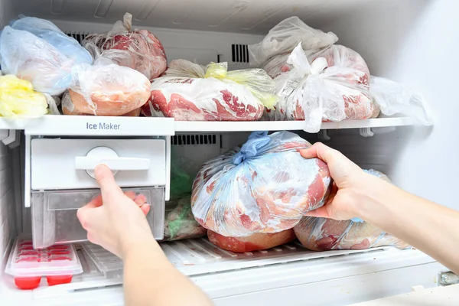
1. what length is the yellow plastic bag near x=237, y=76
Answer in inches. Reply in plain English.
7.8 inches end to end.
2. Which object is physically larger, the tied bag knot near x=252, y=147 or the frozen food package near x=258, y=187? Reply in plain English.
The frozen food package is physically larger.
